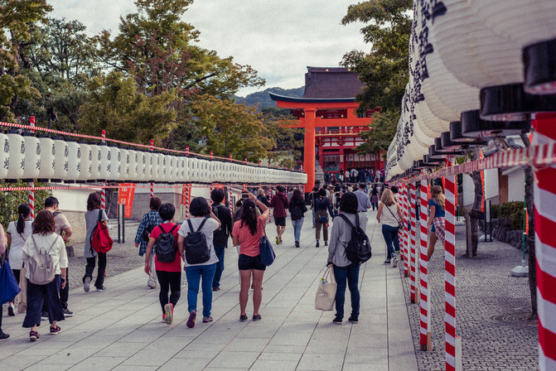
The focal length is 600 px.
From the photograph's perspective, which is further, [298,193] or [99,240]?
[298,193]

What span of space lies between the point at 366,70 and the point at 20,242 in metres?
11.1

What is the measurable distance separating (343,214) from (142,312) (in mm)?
3359

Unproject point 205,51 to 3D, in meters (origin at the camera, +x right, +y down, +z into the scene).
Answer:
(-3.51, -6.43, 28.35)

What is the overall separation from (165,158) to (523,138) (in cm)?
1195

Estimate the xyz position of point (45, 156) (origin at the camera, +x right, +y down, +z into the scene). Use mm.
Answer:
(-3790, -478, 9401)

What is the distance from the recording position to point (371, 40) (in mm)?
15252

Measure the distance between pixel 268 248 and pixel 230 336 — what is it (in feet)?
4.69

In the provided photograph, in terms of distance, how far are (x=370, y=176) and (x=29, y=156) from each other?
5591 cm

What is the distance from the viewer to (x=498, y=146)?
4330 mm

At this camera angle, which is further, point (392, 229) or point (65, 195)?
point (65, 195)

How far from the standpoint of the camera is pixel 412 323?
8114 millimetres

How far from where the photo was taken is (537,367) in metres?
6.19

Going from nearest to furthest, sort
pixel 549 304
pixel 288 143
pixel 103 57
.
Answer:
pixel 549 304
pixel 103 57
pixel 288 143

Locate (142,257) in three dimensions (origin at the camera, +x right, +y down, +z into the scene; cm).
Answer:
(-357, 191, 1549)

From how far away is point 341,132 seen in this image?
5414cm

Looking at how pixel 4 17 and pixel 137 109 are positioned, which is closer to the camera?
pixel 4 17

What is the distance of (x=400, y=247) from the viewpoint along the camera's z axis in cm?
1338

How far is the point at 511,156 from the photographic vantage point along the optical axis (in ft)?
7.95

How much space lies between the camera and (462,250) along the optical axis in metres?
17.6

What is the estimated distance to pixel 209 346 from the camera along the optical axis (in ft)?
22.5

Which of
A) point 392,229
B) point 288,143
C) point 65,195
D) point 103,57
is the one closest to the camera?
point 392,229

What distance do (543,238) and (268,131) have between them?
3552 centimetres
